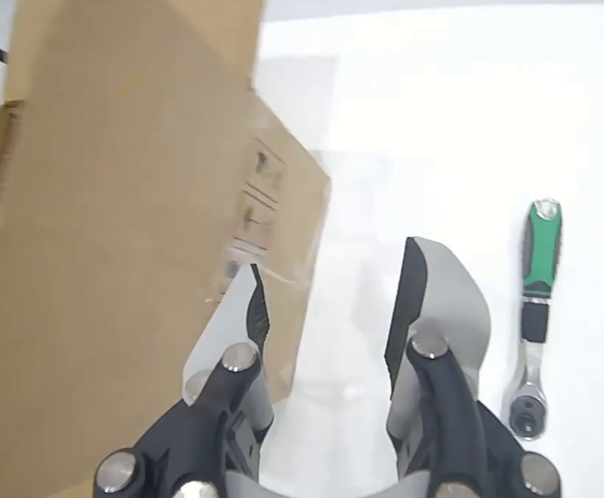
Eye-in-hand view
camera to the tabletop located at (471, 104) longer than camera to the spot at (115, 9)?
Yep

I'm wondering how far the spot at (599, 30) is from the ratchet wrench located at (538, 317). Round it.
28 cm

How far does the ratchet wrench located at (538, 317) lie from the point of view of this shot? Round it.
27 cm

